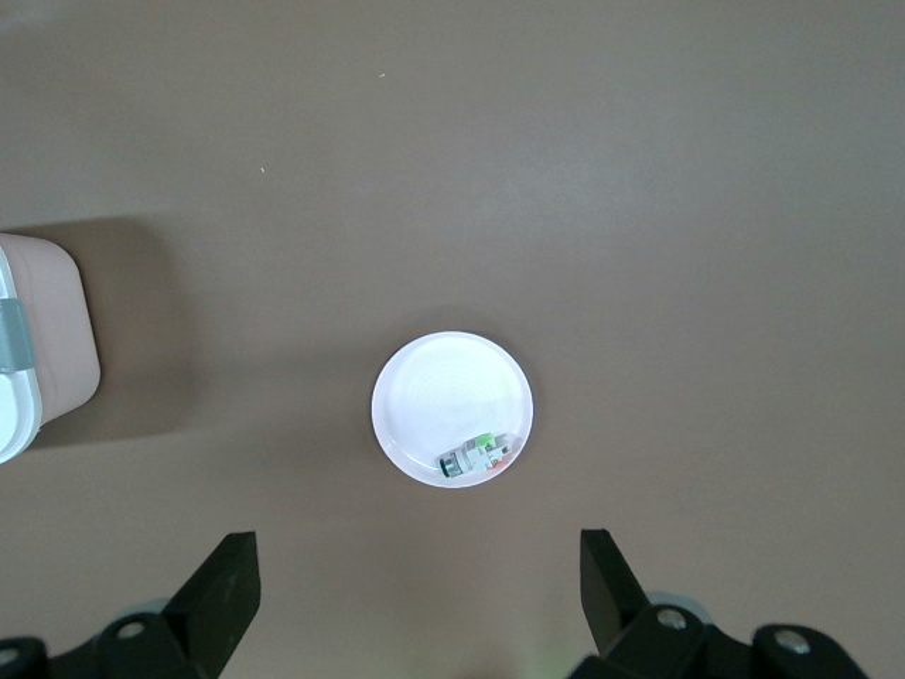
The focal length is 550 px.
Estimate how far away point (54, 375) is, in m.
0.55
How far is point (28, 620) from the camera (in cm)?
69.6
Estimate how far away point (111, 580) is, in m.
0.69
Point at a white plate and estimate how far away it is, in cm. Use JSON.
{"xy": [450, 388], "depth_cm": 63.3}
